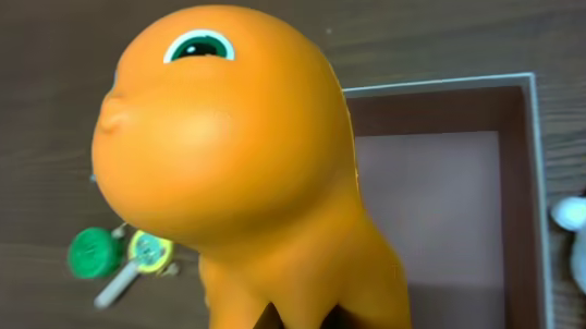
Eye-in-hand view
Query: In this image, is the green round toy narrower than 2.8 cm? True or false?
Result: False
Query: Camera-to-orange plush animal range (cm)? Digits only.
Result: 6.5
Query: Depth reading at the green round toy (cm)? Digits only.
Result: 36.9
